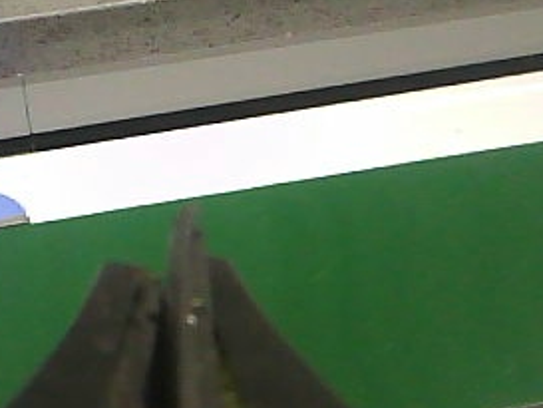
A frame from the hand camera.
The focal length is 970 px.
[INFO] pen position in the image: Not visible.
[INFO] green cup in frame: No.
[INFO] the spot at pixel [54, 215] camera distance (cm): 56
